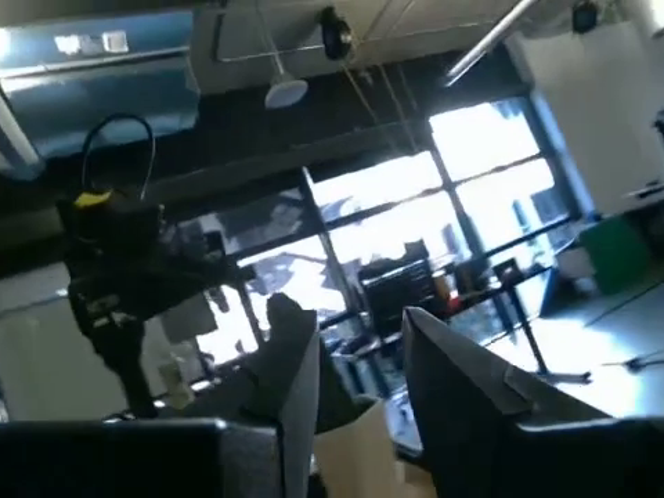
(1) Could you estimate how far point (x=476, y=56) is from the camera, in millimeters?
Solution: ~4194mm
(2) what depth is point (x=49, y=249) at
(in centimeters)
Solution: ~292.7cm
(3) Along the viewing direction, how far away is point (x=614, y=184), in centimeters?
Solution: ~432.2cm
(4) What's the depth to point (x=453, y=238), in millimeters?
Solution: ~4109mm
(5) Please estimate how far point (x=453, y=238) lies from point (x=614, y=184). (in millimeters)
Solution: ~1692mm
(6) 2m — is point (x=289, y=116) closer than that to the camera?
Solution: no
